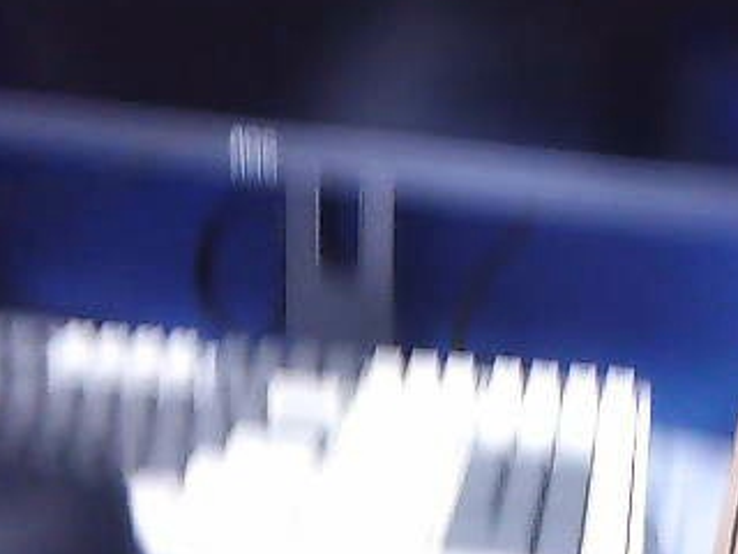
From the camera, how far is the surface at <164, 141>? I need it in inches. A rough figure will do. 20in.
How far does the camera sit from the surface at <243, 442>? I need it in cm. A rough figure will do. 50cm.
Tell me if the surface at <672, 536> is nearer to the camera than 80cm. Yes.
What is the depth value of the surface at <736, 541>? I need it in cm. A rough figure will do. 45cm.
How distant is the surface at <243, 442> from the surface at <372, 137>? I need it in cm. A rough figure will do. 15cm.
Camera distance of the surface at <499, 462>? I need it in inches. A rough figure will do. 19in.
